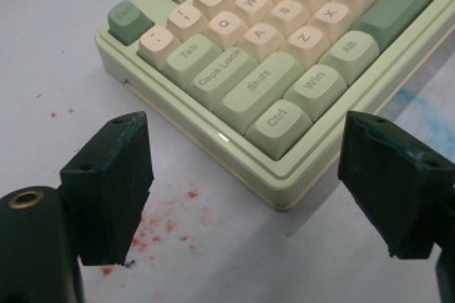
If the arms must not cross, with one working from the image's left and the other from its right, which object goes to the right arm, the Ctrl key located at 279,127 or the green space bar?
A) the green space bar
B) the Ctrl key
A

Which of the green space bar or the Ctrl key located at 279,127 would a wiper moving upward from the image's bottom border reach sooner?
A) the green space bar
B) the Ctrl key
B

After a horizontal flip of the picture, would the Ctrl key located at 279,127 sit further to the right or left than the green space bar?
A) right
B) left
A

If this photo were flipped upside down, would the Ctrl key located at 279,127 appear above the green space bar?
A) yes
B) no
A

